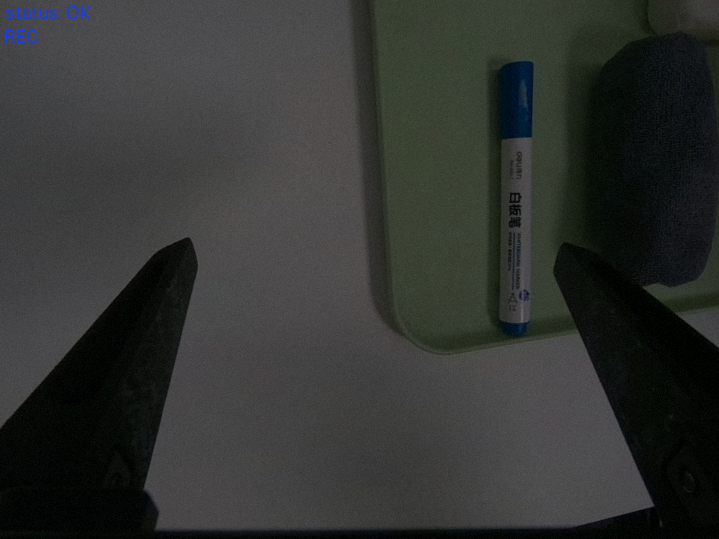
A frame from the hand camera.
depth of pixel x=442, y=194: 26 centimeters.
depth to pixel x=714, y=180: 25 centimeters.
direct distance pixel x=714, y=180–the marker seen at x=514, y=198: 10 centimeters.
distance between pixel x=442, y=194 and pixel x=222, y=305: 13 centimeters.
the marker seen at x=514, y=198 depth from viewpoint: 26 centimeters.
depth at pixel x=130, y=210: 22 centimeters.
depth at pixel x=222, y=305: 24 centimeters.
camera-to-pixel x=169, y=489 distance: 25 centimeters.
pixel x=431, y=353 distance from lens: 28 centimeters.
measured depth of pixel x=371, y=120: 25 centimeters.
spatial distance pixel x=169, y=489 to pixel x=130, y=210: 15 centimeters.
